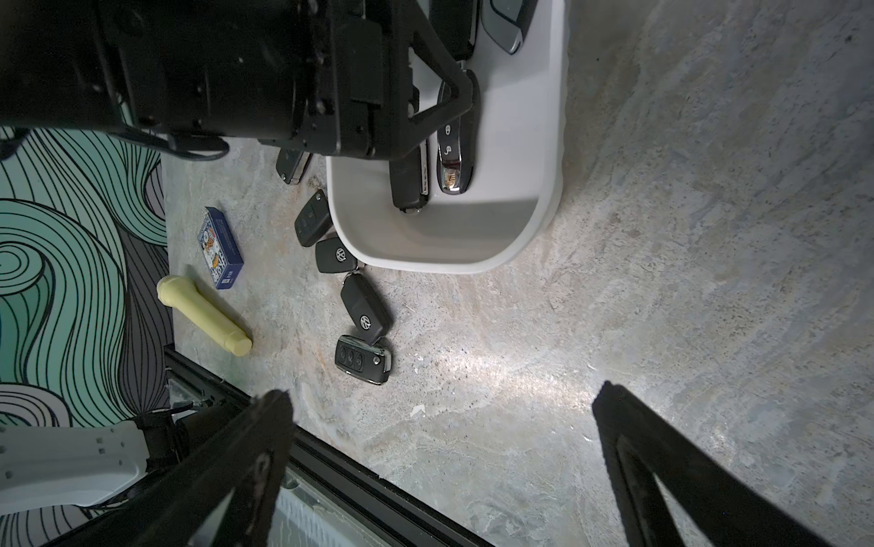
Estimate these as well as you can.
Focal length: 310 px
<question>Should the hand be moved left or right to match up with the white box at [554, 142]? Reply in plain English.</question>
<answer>Relative to my fingers, the white box at [554, 142] is on my right.</answer>
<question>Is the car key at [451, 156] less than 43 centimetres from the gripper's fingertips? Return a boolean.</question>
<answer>True</answer>
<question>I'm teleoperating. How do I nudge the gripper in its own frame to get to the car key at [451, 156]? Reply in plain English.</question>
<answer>The fingertips will meet the car key at [451, 156] after a gripper-frame move of 0.6 centimetres right, 5.7 centimetres up and 17.5 centimetres forward.</answer>
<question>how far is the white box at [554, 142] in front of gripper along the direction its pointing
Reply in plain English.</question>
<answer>Measured along the approach axis, the fingertips are short of the white box at [554, 142] by 9.6 centimetres.</answer>
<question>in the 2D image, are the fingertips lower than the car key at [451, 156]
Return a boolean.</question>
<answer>True.</answer>
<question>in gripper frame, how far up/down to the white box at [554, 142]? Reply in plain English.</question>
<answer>The gripper's vertical error to the white box at [554, 142], expressed in its own frame, is 7.3 centimetres up.</answer>
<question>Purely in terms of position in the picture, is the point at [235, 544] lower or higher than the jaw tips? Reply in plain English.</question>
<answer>The point at [235, 544] is lower in the picture.</answer>
